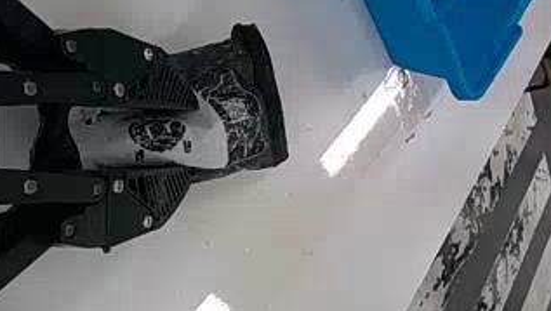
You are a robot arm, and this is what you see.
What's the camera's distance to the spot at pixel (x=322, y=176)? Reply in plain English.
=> I'd say 275 mm.
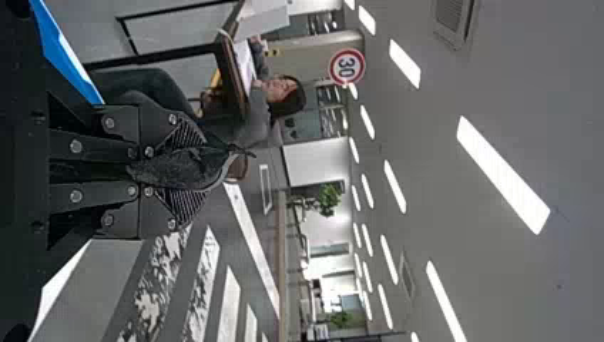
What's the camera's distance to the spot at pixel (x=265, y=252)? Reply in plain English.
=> I'd say 6130 mm.
